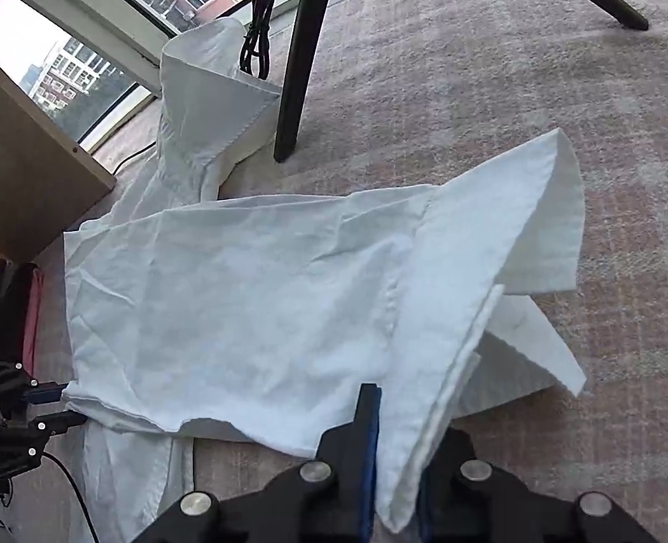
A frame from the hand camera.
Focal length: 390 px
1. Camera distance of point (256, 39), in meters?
The camera is separated from point (256, 39) by 0.242 meters.
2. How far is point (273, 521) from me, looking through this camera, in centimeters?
From the viewpoint of this photo, point (273, 521) is 6.1 centimeters away.
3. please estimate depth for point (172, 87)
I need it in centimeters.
From the viewpoint of this photo, point (172, 87) is 26.3 centimeters away.
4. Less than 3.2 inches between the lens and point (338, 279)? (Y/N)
N
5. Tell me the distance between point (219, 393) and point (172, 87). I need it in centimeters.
The vector from point (219, 393) to point (172, 87) has a length of 22.6 centimeters.
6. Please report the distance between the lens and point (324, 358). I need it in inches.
In camera coordinates, point (324, 358) has a depth of 6.3 inches.
